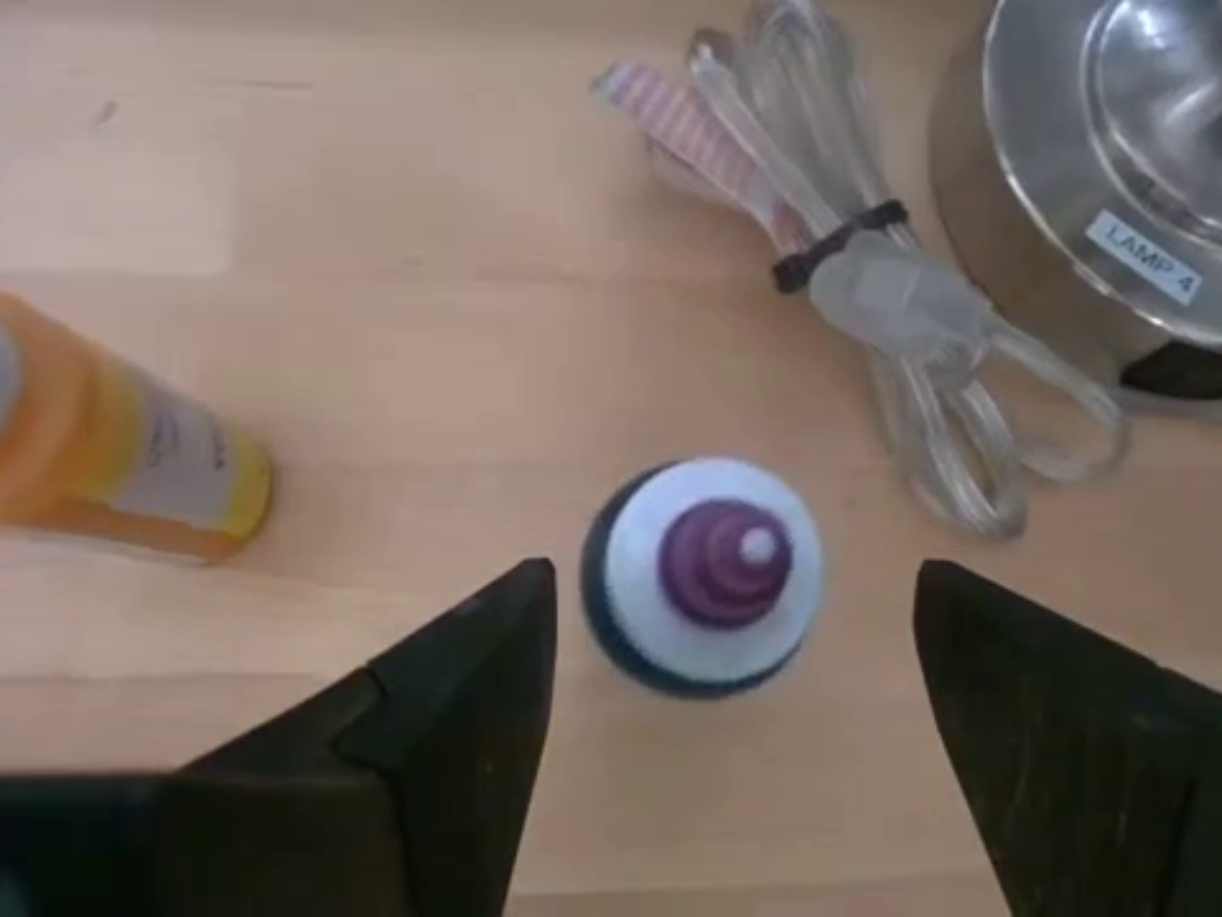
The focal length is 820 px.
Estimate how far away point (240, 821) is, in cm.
4.0
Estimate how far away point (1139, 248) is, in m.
0.180
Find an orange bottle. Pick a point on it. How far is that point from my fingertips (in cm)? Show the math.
Where the fingertips would meet: at (762, 600), depth ~ 10.9 cm
Orange bottle: at (26, 434), depth ~ 11.0 cm
Ahead = object depth - fingertip depth = 11.0 - 10.9 = 0.1 cm
Right of the fingertips ~ -9.9 cm
Down from the fingertips ~ -2.2 cm
Straight-line distance = sqrt(ahead**2 + right**2 + down**2) = sqrt(0.1**2 + (-9.9)**2 + (-2.2)**2) = 10.1 cm
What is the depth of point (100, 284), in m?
0.189
